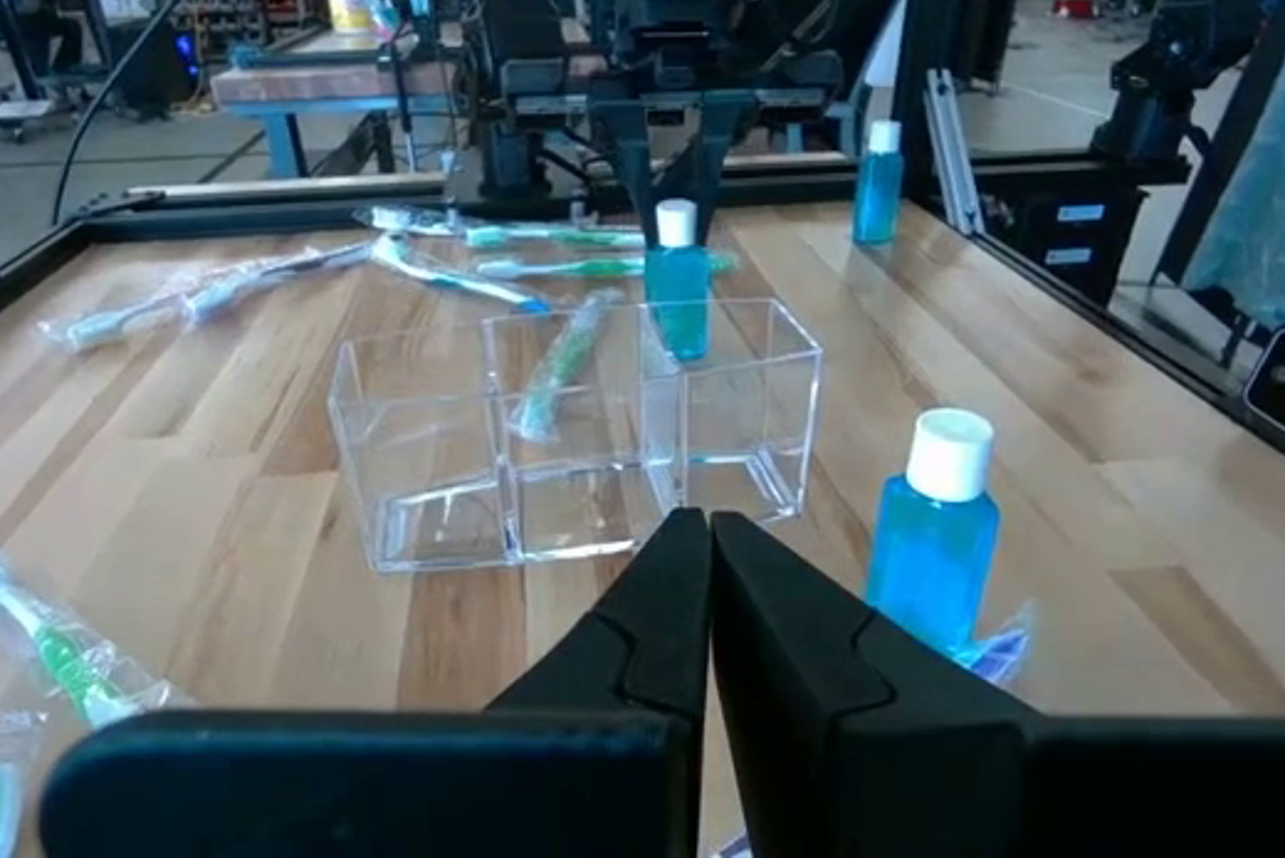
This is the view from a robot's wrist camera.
Question: check: width of the white cap near (952, 446) < 4 cm? True or false?
Answer: true

Question: When you look at this photo, can you tell me which of the two, the small blue bottle near (880, 176) or the white cap near (952, 446), is positioned farther away from the camera that took it? Tell me briefly.
Answer: It would be the small blue bottle.

Question: How distant is the toothbrush near (507, 268) from the small blue bottle near (880, 176)? Tell me briefly.
Answer: About 34.1 cm.

Question: camera to the toothbrush near (507, 268) distance pls
Tell me briefly.
Answer: The toothbrush near (507, 268) sits about 65.0 cm away.

